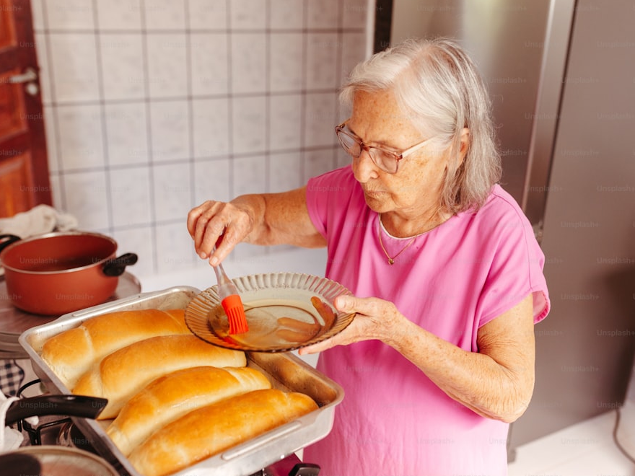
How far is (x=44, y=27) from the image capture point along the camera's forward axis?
2730 mm

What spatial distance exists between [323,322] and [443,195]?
35 cm

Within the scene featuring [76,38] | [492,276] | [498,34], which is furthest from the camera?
[76,38]

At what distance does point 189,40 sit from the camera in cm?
302

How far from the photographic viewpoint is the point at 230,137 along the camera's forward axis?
3263mm

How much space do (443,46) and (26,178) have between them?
242 centimetres

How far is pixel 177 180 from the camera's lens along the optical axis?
126 inches

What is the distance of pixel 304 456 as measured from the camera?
1351mm

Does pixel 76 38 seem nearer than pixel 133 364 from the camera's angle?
No

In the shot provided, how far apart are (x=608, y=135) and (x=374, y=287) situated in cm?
115

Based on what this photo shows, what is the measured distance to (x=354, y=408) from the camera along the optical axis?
3.92 feet

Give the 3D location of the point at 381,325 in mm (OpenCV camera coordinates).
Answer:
(93, 127, 890)

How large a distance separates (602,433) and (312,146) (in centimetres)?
206

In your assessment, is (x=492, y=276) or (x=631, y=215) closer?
(x=492, y=276)

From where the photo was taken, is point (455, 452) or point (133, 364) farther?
point (455, 452)

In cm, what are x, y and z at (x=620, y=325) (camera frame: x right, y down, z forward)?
(113, 33, 228)

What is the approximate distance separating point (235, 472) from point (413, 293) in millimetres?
560

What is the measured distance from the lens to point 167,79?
3.03 metres

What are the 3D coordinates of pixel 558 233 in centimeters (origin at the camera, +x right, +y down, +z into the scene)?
(76, -1, 193)

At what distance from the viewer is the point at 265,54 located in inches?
127

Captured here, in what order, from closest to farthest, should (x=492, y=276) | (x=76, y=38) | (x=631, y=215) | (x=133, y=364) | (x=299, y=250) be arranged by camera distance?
1. (x=133, y=364)
2. (x=492, y=276)
3. (x=631, y=215)
4. (x=76, y=38)
5. (x=299, y=250)

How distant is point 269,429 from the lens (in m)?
0.74

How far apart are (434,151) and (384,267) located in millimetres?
279
